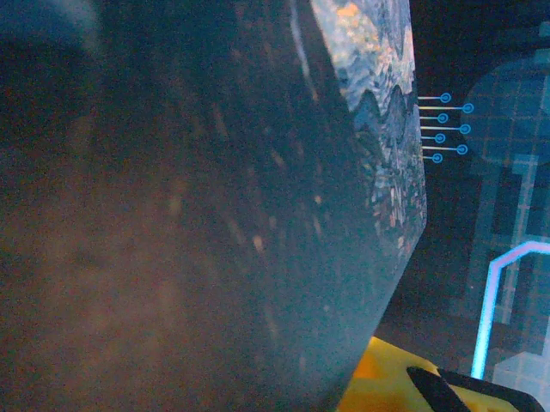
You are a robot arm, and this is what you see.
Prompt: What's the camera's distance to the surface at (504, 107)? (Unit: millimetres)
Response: 570 mm.

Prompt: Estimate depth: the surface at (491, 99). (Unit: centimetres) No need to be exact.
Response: 58 cm.

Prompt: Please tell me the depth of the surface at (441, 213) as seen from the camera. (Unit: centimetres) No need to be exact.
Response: 62 cm.

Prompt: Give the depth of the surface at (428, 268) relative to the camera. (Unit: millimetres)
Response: 638 mm.

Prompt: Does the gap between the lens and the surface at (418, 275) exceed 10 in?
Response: Yes.

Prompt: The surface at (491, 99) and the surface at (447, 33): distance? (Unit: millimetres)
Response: 147 mm.

